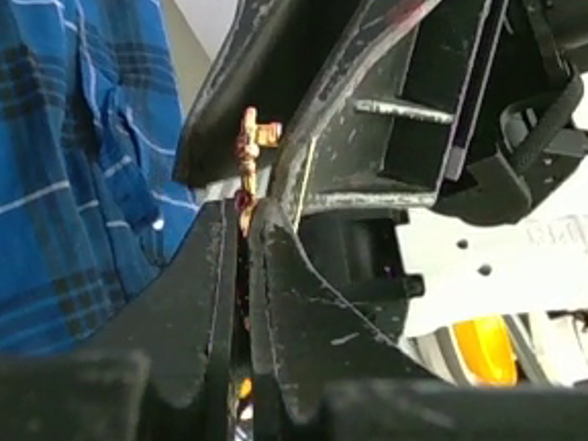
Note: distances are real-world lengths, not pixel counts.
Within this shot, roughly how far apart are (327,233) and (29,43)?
0.200 m

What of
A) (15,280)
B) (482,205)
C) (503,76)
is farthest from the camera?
(15,280)

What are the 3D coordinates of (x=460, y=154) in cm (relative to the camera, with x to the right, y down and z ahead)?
(4.8, -1.9, 23.2)

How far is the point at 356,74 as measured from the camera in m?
0.169

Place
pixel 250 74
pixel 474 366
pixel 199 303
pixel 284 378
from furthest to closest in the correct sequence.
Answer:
pixel 474 366, pixel 250 74, pixel 199 303, pixel 284 378

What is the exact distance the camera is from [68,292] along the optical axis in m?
0.390

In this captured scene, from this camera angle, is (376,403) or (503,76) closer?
(376,403)

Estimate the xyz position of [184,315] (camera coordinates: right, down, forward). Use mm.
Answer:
(-12, 11, 91)

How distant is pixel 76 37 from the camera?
0.503 m

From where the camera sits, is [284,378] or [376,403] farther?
[284,378]

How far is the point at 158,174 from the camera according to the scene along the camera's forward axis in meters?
0.548

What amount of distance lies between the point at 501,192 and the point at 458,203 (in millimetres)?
18

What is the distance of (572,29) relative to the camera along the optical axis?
27.7cm

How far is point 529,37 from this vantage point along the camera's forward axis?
29.0 centimetres

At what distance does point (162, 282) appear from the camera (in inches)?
4.01

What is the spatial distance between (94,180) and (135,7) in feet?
0.572

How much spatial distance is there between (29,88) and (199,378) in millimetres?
368

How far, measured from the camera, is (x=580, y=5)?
0.272 metres

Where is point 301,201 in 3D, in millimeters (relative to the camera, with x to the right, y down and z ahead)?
(1, -4, 163)

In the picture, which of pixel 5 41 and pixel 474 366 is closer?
pixel 5 41

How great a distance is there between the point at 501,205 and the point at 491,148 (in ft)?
0.106

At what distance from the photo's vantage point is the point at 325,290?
0.331ft

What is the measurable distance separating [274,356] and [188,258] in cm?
3.4
